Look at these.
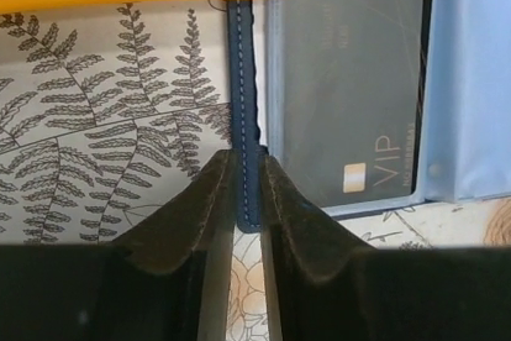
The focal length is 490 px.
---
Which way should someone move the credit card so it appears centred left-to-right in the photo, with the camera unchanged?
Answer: left
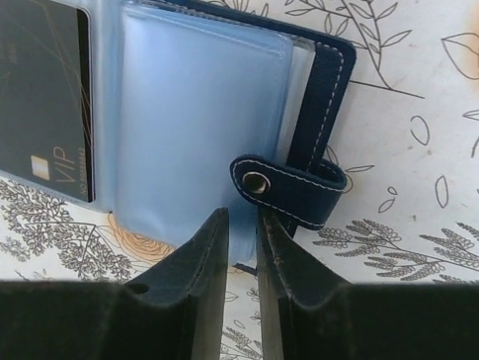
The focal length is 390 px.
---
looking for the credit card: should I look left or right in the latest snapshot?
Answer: left
